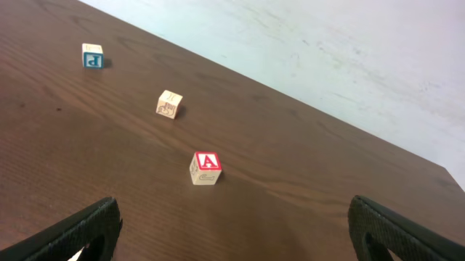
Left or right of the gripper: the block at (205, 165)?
left

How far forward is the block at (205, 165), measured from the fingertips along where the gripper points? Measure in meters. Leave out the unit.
0.171

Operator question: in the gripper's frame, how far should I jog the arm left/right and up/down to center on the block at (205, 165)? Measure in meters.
left by 0.031 / down by 0.088

